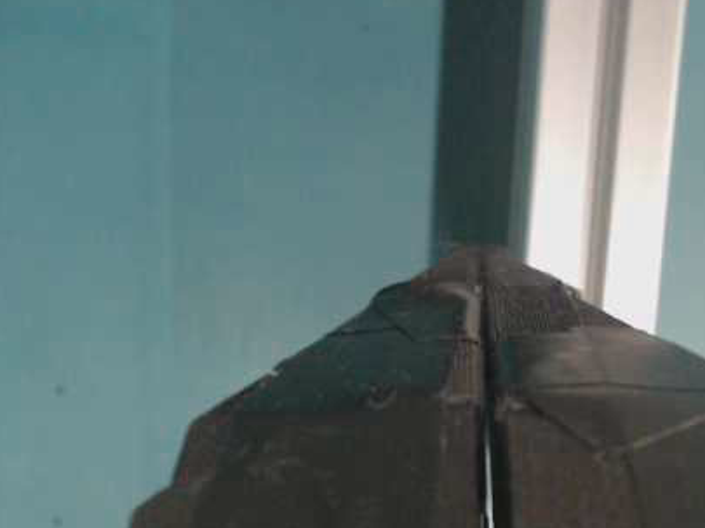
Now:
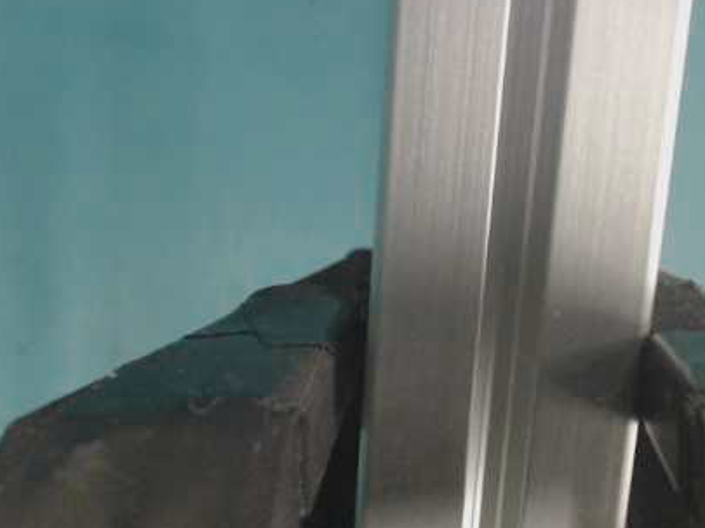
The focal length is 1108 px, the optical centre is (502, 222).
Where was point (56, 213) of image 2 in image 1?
out of view
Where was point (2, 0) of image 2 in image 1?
out of view
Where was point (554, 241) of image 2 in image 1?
moved
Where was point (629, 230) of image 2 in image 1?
moved
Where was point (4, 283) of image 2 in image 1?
out of view
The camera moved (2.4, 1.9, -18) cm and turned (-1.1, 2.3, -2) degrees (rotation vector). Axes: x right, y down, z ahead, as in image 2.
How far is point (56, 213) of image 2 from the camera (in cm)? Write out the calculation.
In image 1: out of view, so can't triangulate
Depth by eye ~ 43.8 cm
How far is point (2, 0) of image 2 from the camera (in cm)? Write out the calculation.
In image 1: out of view, so can't triangulate
Depth by eye ~ 42.1 cm
